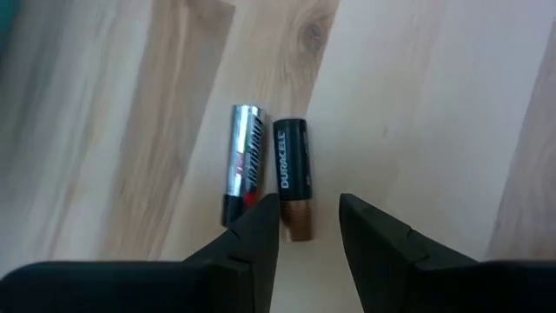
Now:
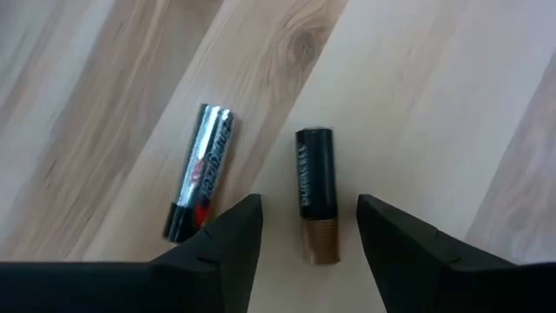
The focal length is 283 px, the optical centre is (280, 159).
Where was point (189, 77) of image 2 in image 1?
[218, 86]
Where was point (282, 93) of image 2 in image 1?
[300, 82]
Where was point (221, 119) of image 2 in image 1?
[252, 115]
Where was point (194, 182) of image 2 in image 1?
[240, 173]
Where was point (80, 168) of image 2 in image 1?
[145, 180]
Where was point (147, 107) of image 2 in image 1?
[188, 119]
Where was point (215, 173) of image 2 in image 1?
[256, 162]
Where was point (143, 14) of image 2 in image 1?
[171, 42]
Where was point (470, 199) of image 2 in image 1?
[504, 143]
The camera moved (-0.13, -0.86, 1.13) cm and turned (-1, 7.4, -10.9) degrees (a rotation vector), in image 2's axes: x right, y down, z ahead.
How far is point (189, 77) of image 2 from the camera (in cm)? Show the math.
Match in image 1: (218, 86)
Lens distortion: small
Corrected for the turn = (218, 86) rotated by (1, -7.4, 10.9) degrees = (194, 64)
Parallax in y = 64 - 77 = -13 px
Pixels from centre = 64 - 159 = -95 px
Depth = (focal length * move down - pixels from centre * move ahead) / parallax = (283 * (-0.86) - (-95) * 1.13) / (-13) = (-243.38 - (-107.35)) / (-13) = -136.03 / (-13) = 10.5 cm
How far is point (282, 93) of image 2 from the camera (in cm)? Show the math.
Match in image 1: (300, 82)
Lens distortion: small
Corrected for the turn = (300, 82) rotated by (1, -7.4, 10.9) degrees = (278, 79)
Parallax in y = 79 - 93 = -14 px
Pixels from centre = 79 - 159 = -80 px
Depth = (focal length * move down - pixels from centre * move ahead) / parallax = (283 * (-0.86) - (-80) * 1.13) / (-14) = (-243.38 - (-90.4)) / (-14) = -152.98 / (-14) = 10.9 cm
